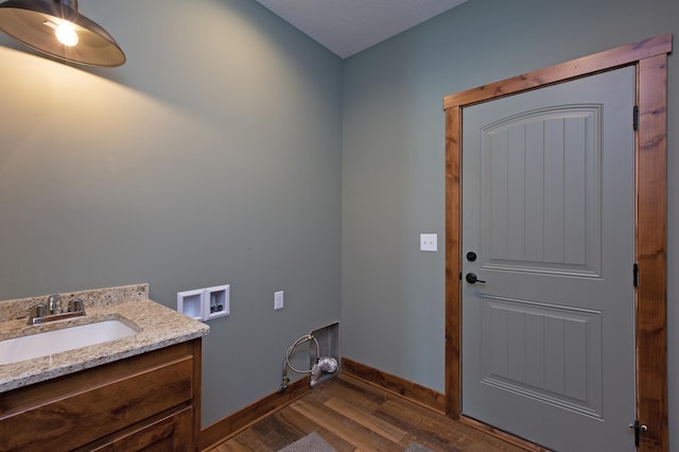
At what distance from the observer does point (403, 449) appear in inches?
67.9

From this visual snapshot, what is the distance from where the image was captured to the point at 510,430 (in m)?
1.82

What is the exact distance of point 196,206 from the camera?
1.71 m

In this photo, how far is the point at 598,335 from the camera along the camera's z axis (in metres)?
1.58

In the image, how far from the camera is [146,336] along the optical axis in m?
0.98

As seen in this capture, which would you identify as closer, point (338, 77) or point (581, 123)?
point (581, 123)

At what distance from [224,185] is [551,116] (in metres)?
1.91

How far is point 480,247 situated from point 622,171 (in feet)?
2.57

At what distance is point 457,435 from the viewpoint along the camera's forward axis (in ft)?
6.07

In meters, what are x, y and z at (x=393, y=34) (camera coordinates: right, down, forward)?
(0.41, -1.46, 2.32)

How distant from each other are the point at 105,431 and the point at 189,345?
29 centimetres

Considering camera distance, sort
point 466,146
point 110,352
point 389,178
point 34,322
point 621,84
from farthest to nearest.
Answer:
point 389,178, point 466,146, point 621,84, point 34,322, point 110,352

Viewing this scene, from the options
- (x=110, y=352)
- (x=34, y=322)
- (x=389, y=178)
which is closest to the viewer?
(x=110, y=352)

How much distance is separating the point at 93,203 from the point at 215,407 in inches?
50.7

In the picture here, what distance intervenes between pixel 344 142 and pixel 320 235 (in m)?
0.84

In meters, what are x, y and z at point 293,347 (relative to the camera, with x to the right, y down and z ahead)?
(-0.34, 0.90, 2.26)

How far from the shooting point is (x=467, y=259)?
2.00 meters

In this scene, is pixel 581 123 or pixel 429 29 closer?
pixel 581 123

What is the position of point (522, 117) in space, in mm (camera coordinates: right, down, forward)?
(1071, -637, 1785)

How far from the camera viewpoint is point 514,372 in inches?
71.8

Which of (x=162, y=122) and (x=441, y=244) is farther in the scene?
(x=441, y=244)

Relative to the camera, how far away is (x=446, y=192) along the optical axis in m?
2.06

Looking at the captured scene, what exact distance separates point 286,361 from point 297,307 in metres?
0.38
